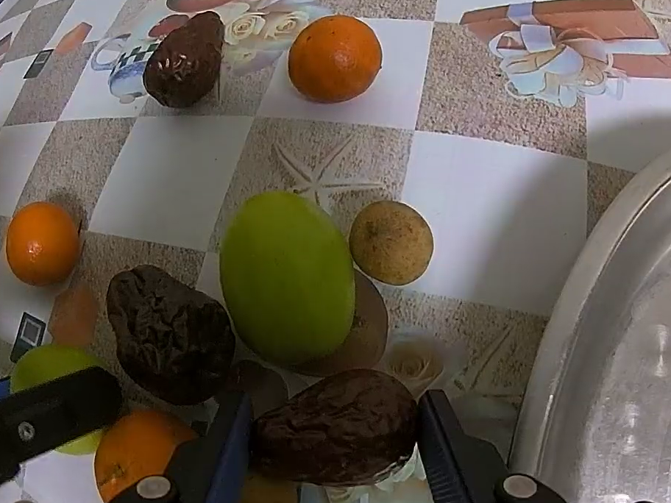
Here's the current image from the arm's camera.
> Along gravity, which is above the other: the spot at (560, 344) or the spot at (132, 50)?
the spot at (560, 344)
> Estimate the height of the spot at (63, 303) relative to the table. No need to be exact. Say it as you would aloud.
zero inches
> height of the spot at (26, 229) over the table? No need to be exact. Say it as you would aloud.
one inch
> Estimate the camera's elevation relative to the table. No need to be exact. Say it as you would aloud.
six inches
